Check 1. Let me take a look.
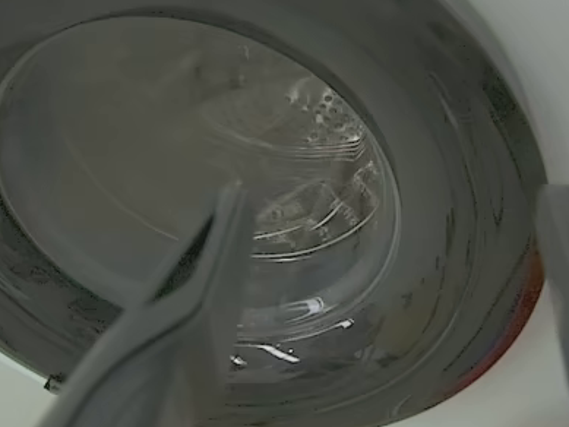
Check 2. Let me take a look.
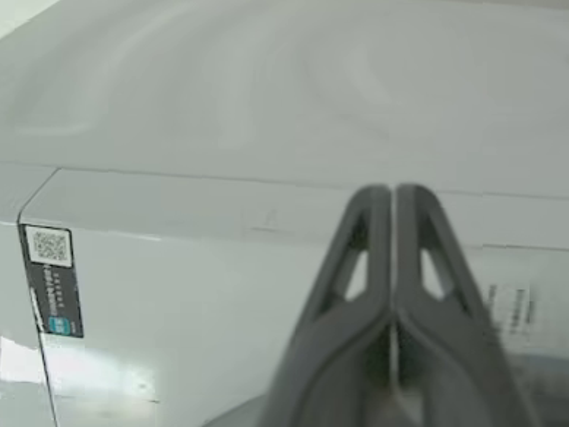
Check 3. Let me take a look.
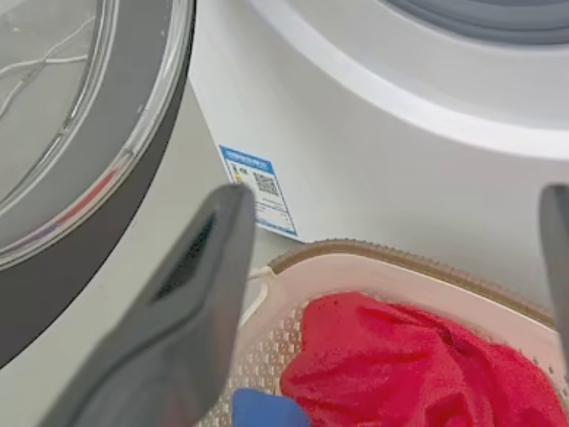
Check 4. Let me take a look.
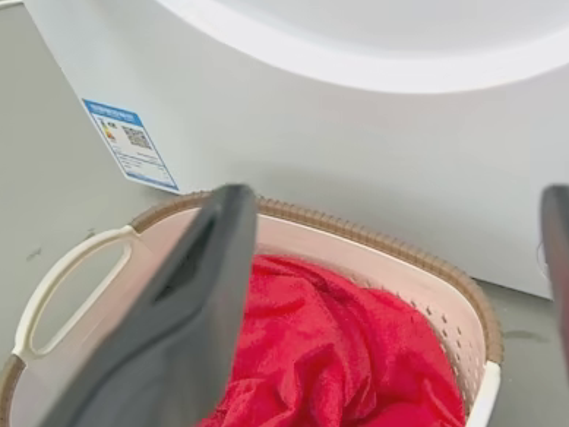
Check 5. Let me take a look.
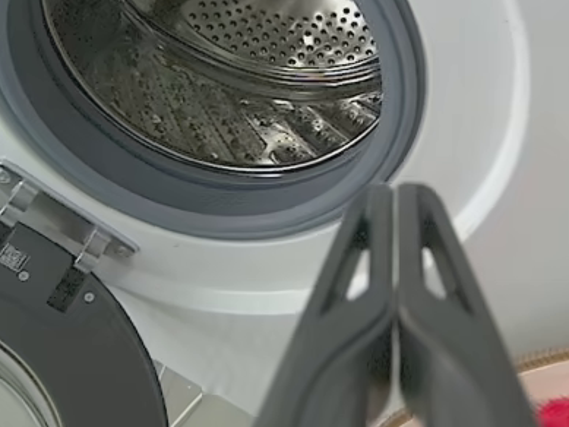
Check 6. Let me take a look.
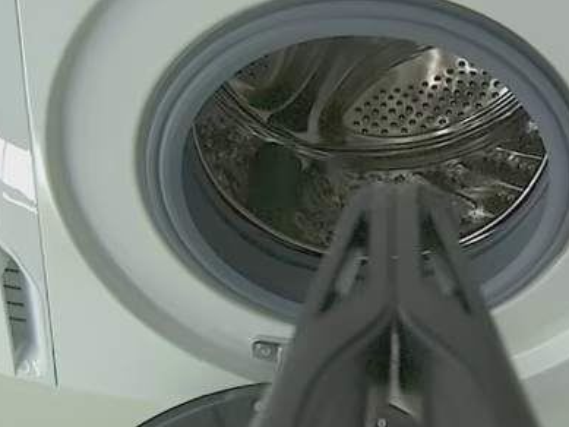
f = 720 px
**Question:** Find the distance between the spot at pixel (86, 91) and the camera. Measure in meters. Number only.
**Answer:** 0.507

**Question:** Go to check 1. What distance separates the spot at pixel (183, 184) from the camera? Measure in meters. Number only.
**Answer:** 0.582

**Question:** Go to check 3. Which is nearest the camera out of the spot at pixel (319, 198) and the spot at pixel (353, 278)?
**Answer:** spot at pixel (353, 278)

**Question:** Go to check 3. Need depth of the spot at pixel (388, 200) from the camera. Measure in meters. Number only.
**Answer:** 0.630

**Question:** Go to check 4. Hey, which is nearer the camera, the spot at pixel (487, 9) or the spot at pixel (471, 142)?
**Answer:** spot at pixel (487, 9)

